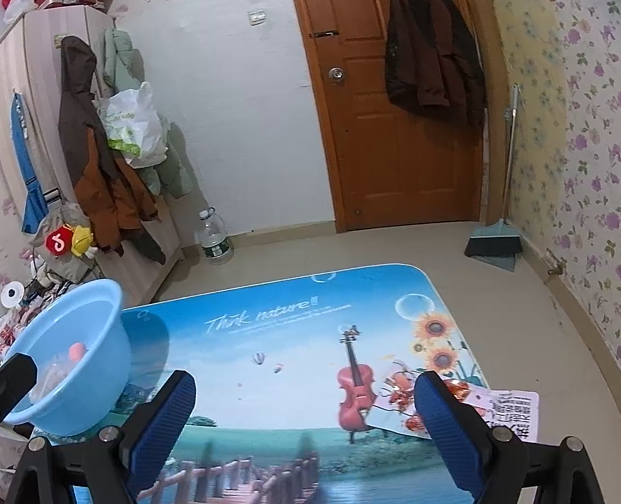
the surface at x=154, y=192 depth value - 1.213m
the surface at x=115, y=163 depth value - 0.929m
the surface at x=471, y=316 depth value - 0.987m
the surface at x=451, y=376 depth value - 0.239m
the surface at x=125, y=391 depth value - 0.276m
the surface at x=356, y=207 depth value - 1.623m
